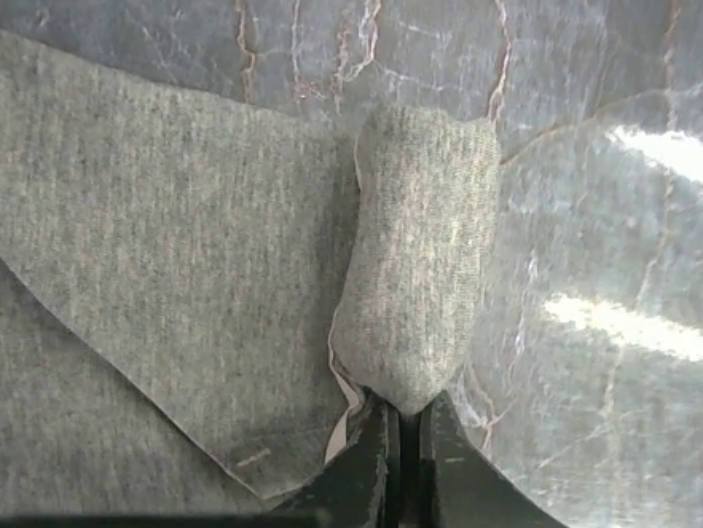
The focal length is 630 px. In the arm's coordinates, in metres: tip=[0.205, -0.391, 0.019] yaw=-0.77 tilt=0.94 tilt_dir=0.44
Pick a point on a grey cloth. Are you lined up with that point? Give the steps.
Grey cloth: pixel (426, 166)
Spot straight below the gripper: (389, 396)
Gap right in the image: about -0.006 m, ignoring height (the point only appears right of the landing spot because of the viewpoint)
Gap up in the image: about 0.051 m
Image right, in the arm's axes = (cos(yaw), sin(yaw)) = (cos(-0.77), sin(-0.77)) = (0.718, -0.696)
Image up, in the arm's axes = (-sin(yaw), cos(yaw)) = (0.696, 0.718)
Move = gap right * image right + gap up * image up = -0.006 * (0.718, -0.696) + 0.051 * (0.696, 0.718) = (0.031, 0.041) m
Goal = tip + move = (0.205, -0.391) + (0.031, 0.041) = (0.236, -0.350) m
Length of the move = sqrt(0.031^2 + 0.041^2) = 0.051 m
Lined up (within 0.02 m)? 0.051 >= 0.02, so no
